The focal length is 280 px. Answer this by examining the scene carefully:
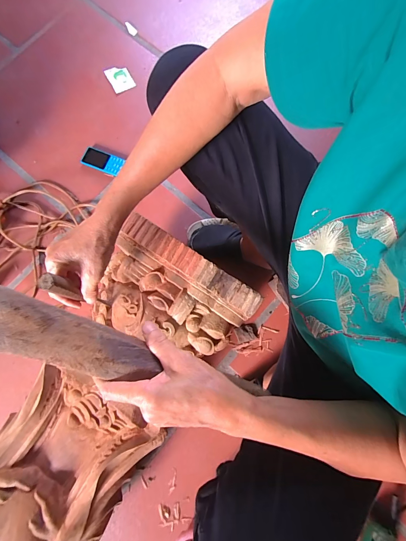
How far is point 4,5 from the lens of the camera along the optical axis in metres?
0.844

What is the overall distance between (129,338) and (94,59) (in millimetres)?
876

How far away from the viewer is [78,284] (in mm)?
362

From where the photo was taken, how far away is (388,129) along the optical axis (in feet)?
0.604

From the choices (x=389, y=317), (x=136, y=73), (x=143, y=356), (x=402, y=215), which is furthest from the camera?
(x=136, y=73)

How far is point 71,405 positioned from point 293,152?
0.542 m

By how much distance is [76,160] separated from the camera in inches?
28.74

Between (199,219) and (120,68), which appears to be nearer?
(199,219)

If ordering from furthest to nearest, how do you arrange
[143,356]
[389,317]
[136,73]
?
[136,73] > [143,356] > [389,317]

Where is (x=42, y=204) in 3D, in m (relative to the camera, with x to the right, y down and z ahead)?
(-0.418, -0.171, 0.722)

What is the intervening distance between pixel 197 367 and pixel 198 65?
0.302 m

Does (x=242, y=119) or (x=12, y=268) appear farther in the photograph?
(x=12, y=268)

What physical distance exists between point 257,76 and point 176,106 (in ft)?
0.294

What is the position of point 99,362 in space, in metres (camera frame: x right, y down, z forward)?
(-0.097, 0.085, 0.258)

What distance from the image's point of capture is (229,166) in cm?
37.3

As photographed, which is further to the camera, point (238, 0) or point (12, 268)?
point (238, 0)

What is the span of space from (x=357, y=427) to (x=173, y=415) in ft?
0.628

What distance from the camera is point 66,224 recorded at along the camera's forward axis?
704mm

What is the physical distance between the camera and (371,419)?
0.294 metres

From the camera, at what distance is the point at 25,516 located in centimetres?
44.2

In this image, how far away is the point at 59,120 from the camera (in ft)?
2.464

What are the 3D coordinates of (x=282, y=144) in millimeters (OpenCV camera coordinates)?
(109, -171, 377)

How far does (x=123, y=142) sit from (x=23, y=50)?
0.411 m
